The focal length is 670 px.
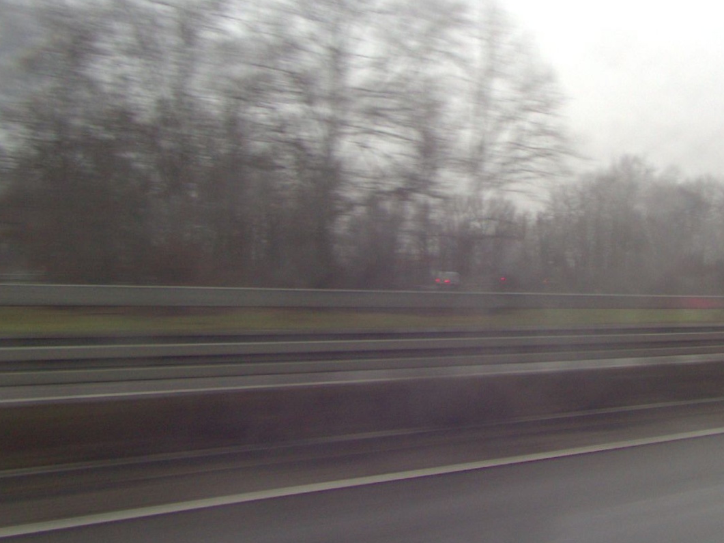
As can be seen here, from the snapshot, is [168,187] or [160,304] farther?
[168,187]

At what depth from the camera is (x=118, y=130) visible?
32.9 metres

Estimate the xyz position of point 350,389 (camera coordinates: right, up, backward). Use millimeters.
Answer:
(-119, -1304, -7806)

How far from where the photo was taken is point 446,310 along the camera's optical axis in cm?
792

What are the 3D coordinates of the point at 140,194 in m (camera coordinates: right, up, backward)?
(-9.84, 3.30, -32.23)

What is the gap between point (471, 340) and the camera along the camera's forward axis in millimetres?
7681

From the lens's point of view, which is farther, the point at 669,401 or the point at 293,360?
the point at 669,401

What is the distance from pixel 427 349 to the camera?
24.4 ft

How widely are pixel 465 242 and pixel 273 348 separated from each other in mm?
30120

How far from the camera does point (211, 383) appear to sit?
668 cm

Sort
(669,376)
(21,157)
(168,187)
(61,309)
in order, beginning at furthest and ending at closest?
(168,187) > (21,157) > (669,376) > (61,309)

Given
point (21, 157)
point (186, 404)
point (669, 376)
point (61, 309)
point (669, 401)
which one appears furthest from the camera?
point (21, 157)

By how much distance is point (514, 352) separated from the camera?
7.98 m

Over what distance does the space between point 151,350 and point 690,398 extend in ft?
20.4

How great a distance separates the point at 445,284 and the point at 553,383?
73.8 inches

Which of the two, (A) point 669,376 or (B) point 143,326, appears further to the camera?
(A) point 669,376

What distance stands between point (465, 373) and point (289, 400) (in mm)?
1865

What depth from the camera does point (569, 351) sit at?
8283 millimetres

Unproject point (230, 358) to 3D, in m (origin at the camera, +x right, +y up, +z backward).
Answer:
(-1.23, -0.80, -6.66)

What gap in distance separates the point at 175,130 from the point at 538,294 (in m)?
29.7

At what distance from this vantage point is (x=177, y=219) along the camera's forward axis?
35.9 m

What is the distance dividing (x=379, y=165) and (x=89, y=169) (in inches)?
431

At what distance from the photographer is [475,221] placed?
117 feet
